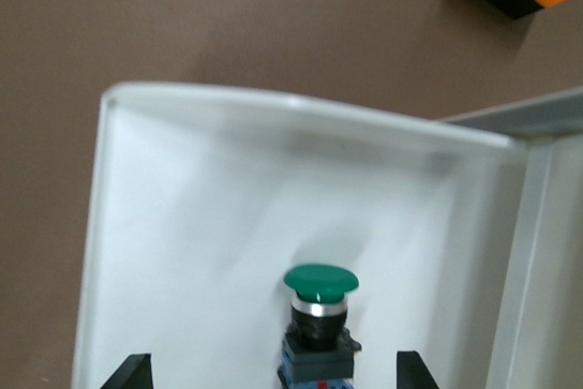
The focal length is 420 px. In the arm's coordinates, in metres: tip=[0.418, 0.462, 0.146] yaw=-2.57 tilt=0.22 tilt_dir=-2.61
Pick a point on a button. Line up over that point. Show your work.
Button: pixel (320, 318)
Where the gripper would land: (251, 295)
Error right in the image ≈ 0.033 m
Error up in the image ≈ -0.004 m
Image right, in the arm's axes = (cos(yaw), sin(yaw)) = (cos(-2.57), sin(-2.57)) = (-0.841, -0.541)
Image up, in the arm's axes = (-sin(yaw), cos(yaw)) = (0.541, -0.841)
Move = error right · image right + error up · image up = 0.033 · (-0.841, -0.541) + (-0.004) · (0.541, -0.841) = (-0.030, -0.014) m
Goal = tip + move = (0.418, 0.462) + (-0.030, -0.014) = (0.388, 0.448) m
Distance to move = √((-0.030)² + (-0.014)²) = 0.033 m
Lined up to begin with (within 0.02 m)? 0.033 ≥ 0.02, so no
